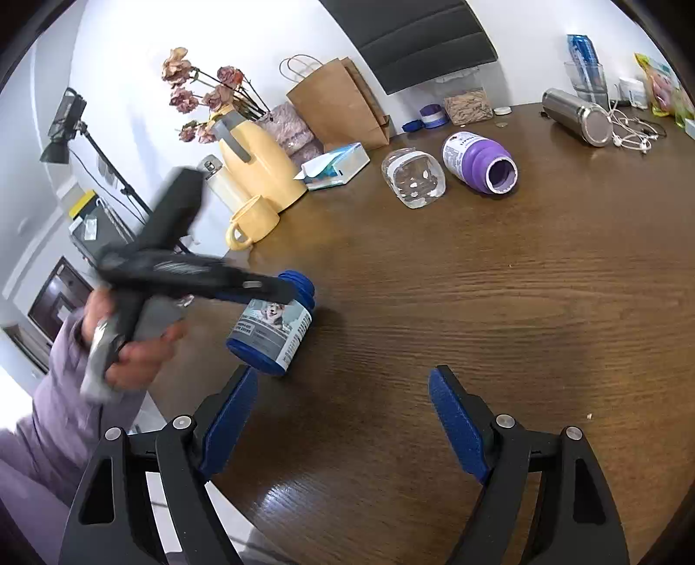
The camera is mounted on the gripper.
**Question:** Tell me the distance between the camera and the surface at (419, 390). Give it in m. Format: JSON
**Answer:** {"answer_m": 0.168}

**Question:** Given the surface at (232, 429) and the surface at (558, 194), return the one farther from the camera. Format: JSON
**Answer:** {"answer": "surface at (558, 194)"}

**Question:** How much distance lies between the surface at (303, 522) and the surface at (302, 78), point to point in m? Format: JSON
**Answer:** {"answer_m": 0.856}

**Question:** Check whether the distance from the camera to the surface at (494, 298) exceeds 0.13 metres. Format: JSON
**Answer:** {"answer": true}

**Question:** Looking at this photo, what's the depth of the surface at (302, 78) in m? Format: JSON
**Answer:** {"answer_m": 0.540}

